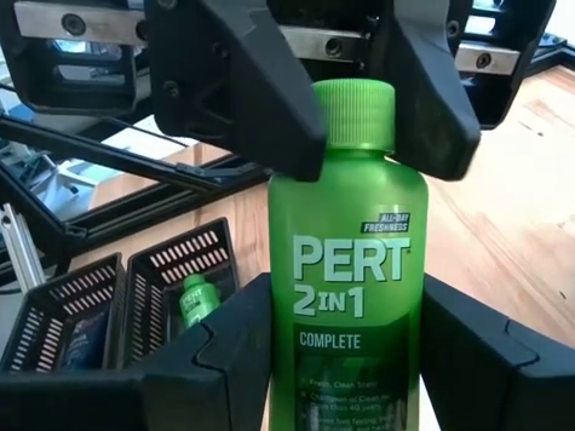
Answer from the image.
1. Which vertical edge of the frame is not the closest one to the green tube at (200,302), left or right?
right
2. With fake shallow focus locked on the nearest part of the scene, which of the green tube or the ribbed cap at (356,101) would look softer?
the green tube
3. A list of the two items meant to run from left to right was accidentally written right to left. Which item heads that mistaken list, the ribbed cap at (356,101) or the green tube?
the ribbed cap
4. If this image were a map with north pointing up, which of the green tube or the ribbed cap at (356,101) would lie further north?
the ribbed cap
5. Viewed upside down, would the ribbed cap at (356,101) look lower in the photo than the green tube?
yes
